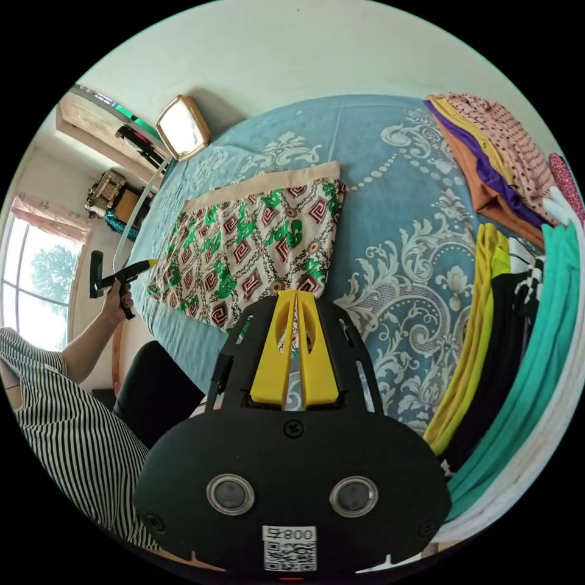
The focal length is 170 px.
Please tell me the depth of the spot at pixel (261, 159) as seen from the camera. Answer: 419 mm
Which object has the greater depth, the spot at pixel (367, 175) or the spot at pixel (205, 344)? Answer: The spot at pixel (205, 344)
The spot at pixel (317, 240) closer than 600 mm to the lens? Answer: Yes
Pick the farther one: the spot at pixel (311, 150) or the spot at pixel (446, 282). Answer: The spot at pixel (311, 150)
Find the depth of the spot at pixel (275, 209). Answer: 333 mm
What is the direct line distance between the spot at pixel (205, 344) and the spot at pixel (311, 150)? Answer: 541 mm
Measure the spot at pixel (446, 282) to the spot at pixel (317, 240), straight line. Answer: 211 mm
